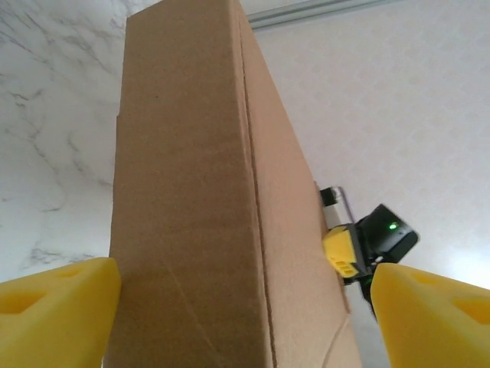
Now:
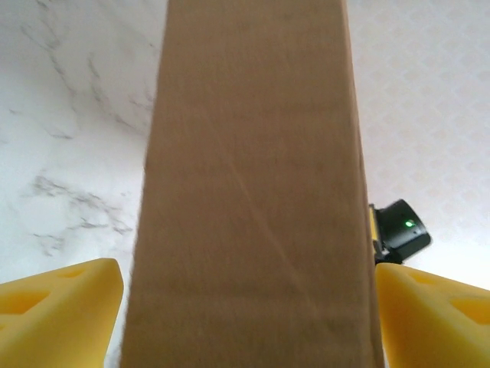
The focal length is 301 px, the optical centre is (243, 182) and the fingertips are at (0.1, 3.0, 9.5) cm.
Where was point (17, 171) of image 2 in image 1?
[13, 249]
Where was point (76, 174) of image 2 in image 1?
[68, 239]
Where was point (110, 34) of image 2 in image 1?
[85, 112]
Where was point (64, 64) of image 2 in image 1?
[46, 148]
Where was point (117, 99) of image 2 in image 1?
[98, 165]
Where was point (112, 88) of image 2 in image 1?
[93, 157]
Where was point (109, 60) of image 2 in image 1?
[86, 133]
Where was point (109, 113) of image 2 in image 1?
[92, 179]
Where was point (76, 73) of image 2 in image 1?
[57, 153]
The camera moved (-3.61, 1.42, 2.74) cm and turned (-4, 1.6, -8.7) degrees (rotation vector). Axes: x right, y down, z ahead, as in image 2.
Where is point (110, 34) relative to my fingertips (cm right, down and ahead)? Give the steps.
Same point in image 1: (85, 112)
Lens distortion: small
Without the rotation = (85, 112) rotated by (4, -1.6, 8.7) degrees = (85, 63)
Parallax in y = 63 − 34 = 29 px
Pixels from centre = 63 − 182 = -119 px
Depth = (focal length × move down − pixels from centre × move ahead) / parallax = (301 × 1.42 − (-119) × 2.74) / 29 = (427.42 − (-326.06)) / 29 = 753.48 / 29 = 26.0 cm
Right of the camera ≈ -11.7 cm
Down from the camera ≈ -12.9 cm
Offset = (right, down, depth) − fingertips = (-11.7, -12.9, 26.0) − (0.1, 3.0, 9.5) = (-11.8, -15.9, 16.5) cm
Would closing now pinch that exact spot? no
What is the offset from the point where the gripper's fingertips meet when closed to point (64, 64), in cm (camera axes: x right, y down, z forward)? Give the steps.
Same point in image 1: (46, 148)
Lens distortion: small
Without the rotation = (46, 148) rotated by (4, -1.6, 8.7) degrees = (40, 95)
Parallax in y = 95 − 64 = 31 px
Pixels from centre = 95 − 182 = -87 px
Depth = (focal length × move down − pixels from centre × move ahead) / parallax = (301 × 1.42 − (-87) × 2.74) / 31 = (427.42 − (-238.38)) / 31 = 665.8 / 31 = 21.5 cm
Right of the camera ≈ -13.0 cm
Down from the camera ≈ -8.6 cm
Offset = (right, down, depth) − fingertips = (-13.0, -8.6, 21.5) − (0.1, 3.0, 9.5) = (-13.1, -11.6, 12.0) cm
Would closing now pinch that exact spot? no
